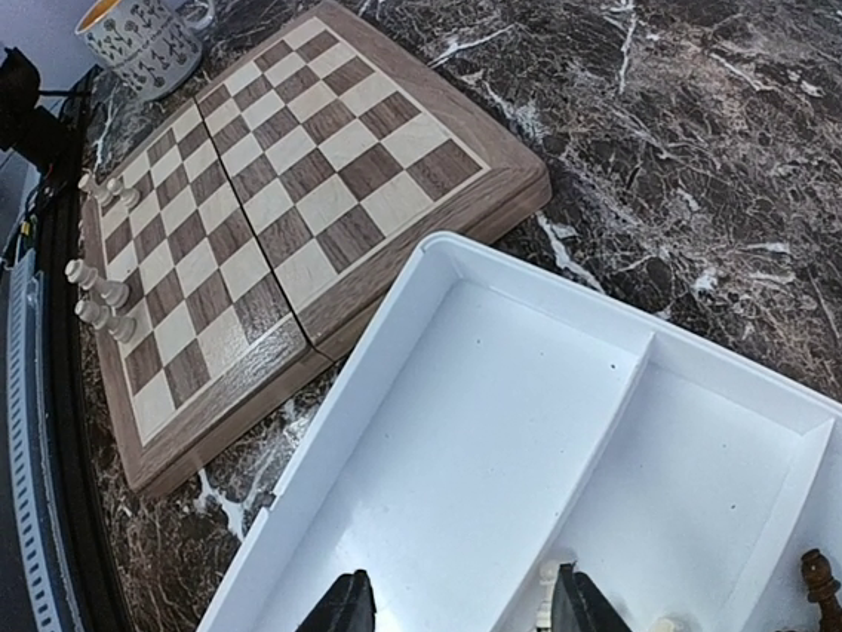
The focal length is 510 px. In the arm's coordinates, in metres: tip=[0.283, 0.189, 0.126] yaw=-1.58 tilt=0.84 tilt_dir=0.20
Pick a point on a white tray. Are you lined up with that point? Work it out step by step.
White tray: at (515, 420)
Going straight down, the gripper lands at: (521, 565)
Error right in the image: about -0.004 m
Error up in the image: about 0.062 m
Image right, in the arm's axes = (cos(yaw), sin(yaw)) = (cos(-1.58), sin(-1.58)) = (-0.009, -1.000)
Image up, in the arm's axes = (-sin(yaw), cos(yaw)) = (1.000, -0.009)
Move = error right * image right + error up * image up = -0.004 * (-0.009, -1.000) + 0.062 * (1.000, -0.009) = (0.062, 0.003) m
Target = tip + move = (0.283, 0.189) + (0.062, 0.003) = (0.345, 0.192) m
Length of the move = sqrt(0.062^2 + 0.003^2) = 0.062 m
Lined up (within 0.02 m)? 0.062 >= 0.02, so no
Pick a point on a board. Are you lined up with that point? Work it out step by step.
Board: at (294, 183)
Going straight down, the gripper lands at: (521, 565)
Error right in the image: about -0.122 m
Error up in the image: about 0.201 m
Image right, in the arm's axes = (cos(yaw), sin(yaw)) = (cos(-1.58), sin(-1.58)) = (-0.009, -1.000)
Image up, in the arm's axes = (-sin(yaw), cos(yaw)) = (1.000, -0.009)
Move = error right * image right + error up * image up = -0.122 * (-0.009, -1.000) + 0.201 * (1.000, -0.009) = (0.202, 0.120) m
Target = tip + move = (0.283, 0.189) + (0.202, 0.120) = (0.485, 0.309) m
Length of the move = sqrt(0.202^2 + 0.120^2) = 0.235 m
Lined up (within 0.02 m)? 0.235 >= 0.02, so no
